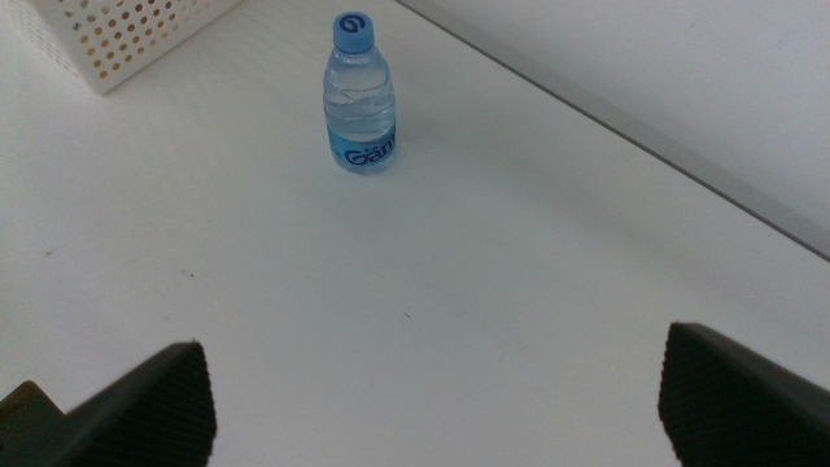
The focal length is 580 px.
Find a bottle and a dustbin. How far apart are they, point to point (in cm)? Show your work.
Bottle: at (357, 96), depth ≈ 48.2 cm
Dustbin: at (123, 36), depth ≈ 59.3 cm
Difference in the image plane ≈ 25.9 cm
Depth difference = 59.3 - 48.2 = 11.1 cm
Total distance = √(difference in the image plane² + depth difference²) = √(25.9² + 11.1²) = 28.2 cm
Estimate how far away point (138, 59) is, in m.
0.62
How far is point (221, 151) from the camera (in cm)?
57.6
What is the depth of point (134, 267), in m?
0.51
